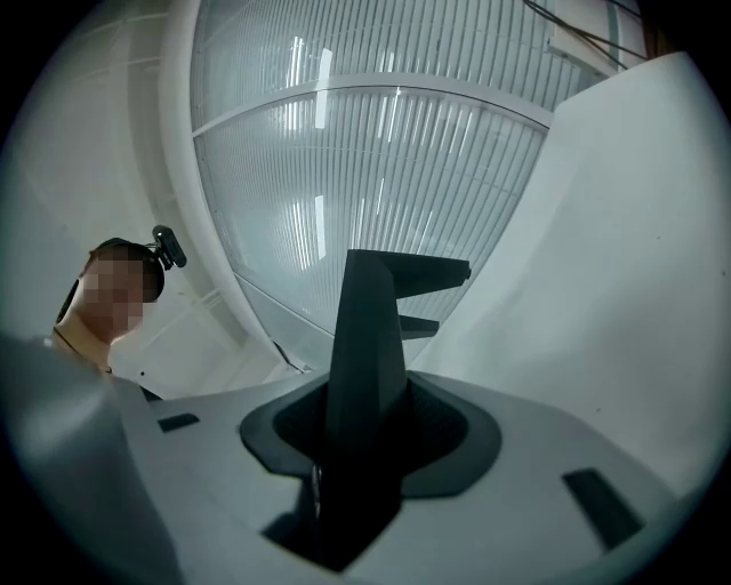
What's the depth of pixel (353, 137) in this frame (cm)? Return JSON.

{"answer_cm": 35.0}

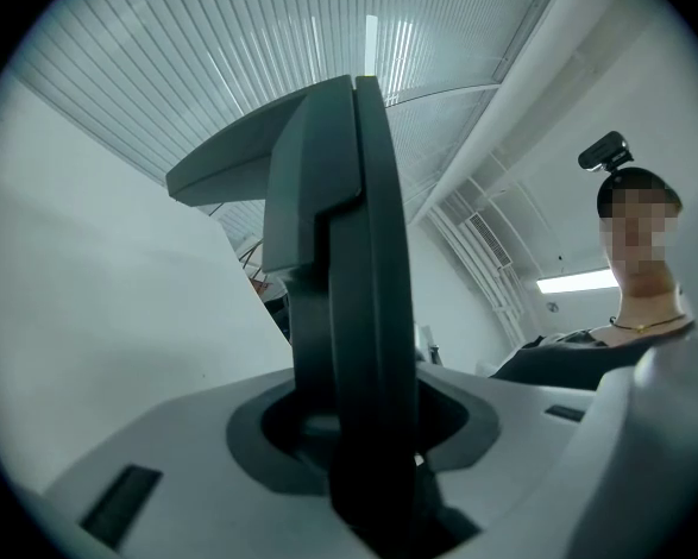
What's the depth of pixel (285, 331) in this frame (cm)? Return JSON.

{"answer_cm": 93.5}

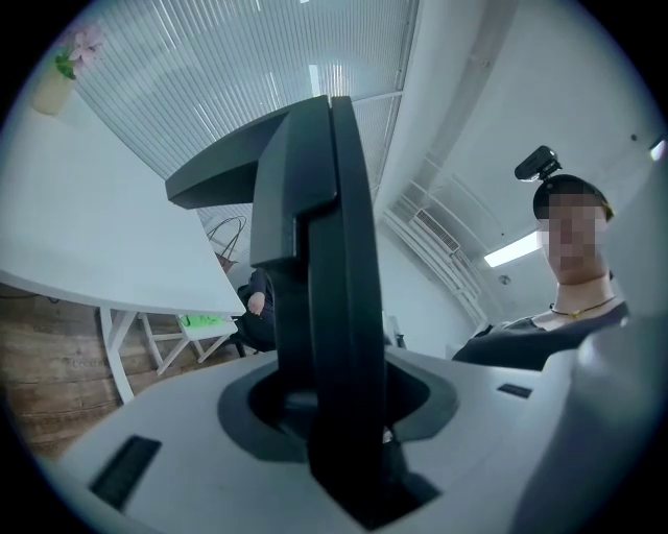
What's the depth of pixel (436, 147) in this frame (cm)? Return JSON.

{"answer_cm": 180.2}

